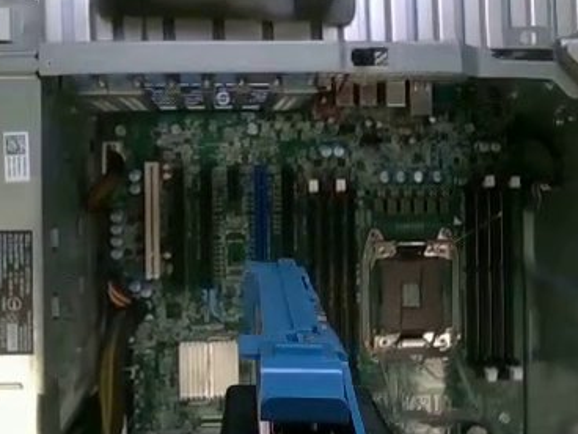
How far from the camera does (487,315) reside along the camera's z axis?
19.73 inches

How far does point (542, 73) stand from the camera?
35.6cm

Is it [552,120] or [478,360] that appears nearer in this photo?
[552,120]

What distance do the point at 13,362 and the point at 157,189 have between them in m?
0.172

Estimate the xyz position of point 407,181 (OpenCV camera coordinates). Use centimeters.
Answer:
(9.2, -2.8, 48.8)

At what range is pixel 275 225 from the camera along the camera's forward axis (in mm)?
477

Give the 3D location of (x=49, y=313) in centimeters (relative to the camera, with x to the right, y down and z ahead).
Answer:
(-12.9, 5.2, 32.9)

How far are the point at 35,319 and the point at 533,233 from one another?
0.372 meters

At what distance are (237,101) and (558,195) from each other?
24.0cm

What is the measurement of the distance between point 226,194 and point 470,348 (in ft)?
0.740

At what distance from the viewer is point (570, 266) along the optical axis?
1.457ft

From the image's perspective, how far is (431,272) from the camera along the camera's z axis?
1.621 ft

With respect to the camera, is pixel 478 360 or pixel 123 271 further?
pixel 478 360

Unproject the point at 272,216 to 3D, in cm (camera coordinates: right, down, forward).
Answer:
(-1.3, -0.1, 47.7)

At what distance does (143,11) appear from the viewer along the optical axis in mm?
469

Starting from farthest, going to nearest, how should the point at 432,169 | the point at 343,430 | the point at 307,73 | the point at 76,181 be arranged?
the point at 432,169, the point at 76,181, the point at 307,73, the point at 343,430

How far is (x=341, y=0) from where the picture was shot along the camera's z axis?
487 millimetres

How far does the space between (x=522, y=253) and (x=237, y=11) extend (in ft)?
0.969

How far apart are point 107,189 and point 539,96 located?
0.288m

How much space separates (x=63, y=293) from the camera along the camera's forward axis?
13.99 inches

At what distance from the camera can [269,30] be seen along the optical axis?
48.5cm

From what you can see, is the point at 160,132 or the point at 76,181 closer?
the point at 76,181

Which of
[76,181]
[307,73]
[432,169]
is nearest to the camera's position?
[307,73]
